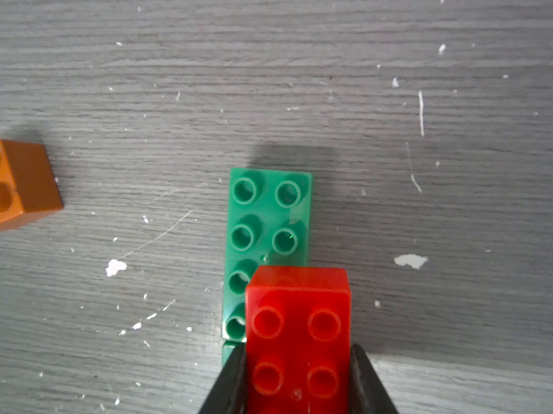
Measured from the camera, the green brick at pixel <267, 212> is 10.1 cm away.
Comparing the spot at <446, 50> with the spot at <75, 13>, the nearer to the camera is the spot at <446, 50>.
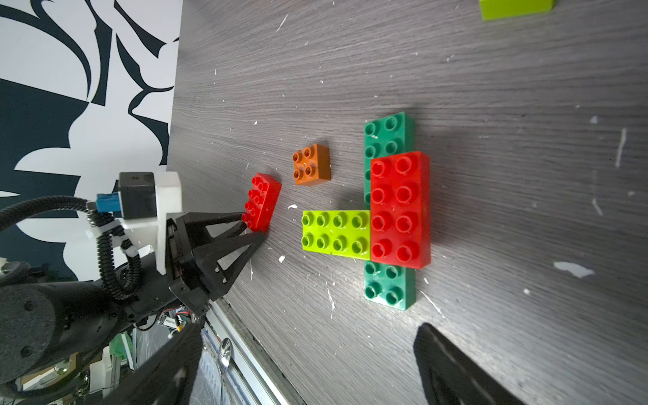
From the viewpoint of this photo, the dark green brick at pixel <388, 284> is 16.1 cm away.
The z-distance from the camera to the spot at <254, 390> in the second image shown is 30.6 cm.
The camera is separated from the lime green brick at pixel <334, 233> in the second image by 17.3 cm.
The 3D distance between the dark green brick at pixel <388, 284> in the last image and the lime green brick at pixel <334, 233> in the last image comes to 5.1 cm.
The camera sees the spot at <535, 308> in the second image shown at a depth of 12.3 cm.
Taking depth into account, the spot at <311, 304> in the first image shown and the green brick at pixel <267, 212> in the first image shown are 3.3 cm apart.
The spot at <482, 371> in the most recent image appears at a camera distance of 6.6 cm.
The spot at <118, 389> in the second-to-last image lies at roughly 14.3 cm from the camera.
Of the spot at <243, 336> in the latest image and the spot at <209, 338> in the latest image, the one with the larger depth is the spot at <209, 338> in the latest image.
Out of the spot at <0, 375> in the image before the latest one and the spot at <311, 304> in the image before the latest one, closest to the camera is the spot at <311, 304> in the image before the latest one.
